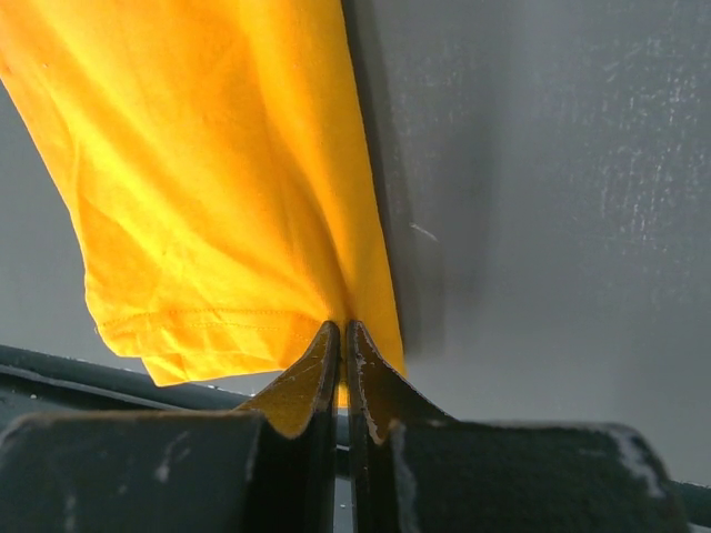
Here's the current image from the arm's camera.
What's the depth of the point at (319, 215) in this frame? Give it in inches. 5.9 inches.
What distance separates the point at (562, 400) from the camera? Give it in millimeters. 161 millimeters.
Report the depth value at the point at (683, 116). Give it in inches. 4.5 inches.
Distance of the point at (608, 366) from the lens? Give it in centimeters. 14.9 centimeters.
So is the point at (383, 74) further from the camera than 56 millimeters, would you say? Yes.
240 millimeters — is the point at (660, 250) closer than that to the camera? Yes.
